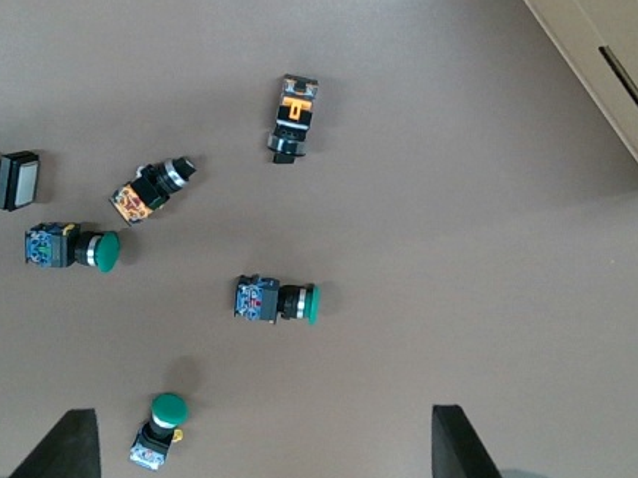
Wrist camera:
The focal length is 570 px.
- Which is the more distant of the spot at (126, 22) and the spot at (587, 315)?
- Probably the spot at (587, 315).
- How far is the spot at (126, 22) to the spot at (391, 370)?
- It comes to 0.421 metres.
- So how far away from us is the spot at (51, 8) in this picture?
- It's 0.470 metres away.
- I'd like the distance from the camera to the spot at (60, 146).
- Somewhere near 0.510 metres.
- The spot at (391, 370) and the spot at (410, 81): which one is nearer to the camera?
- The spot at (410, 81).
